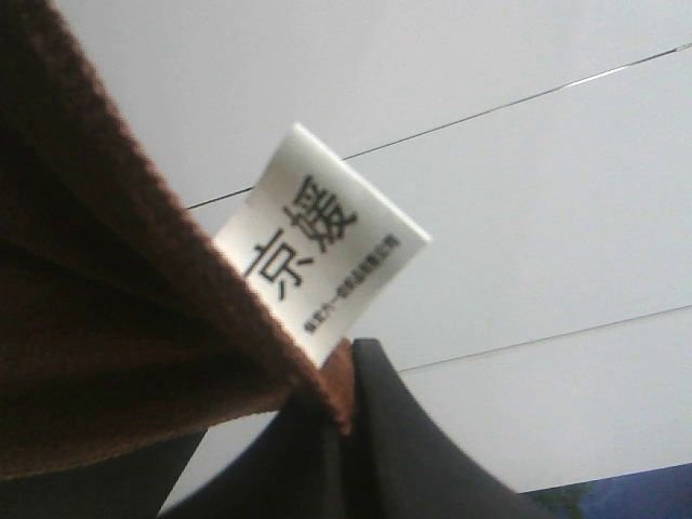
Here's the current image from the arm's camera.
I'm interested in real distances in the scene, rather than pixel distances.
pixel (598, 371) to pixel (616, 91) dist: 0.479 m
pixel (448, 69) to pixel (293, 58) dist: 0.248 m
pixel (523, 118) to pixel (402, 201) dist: 0.234 m
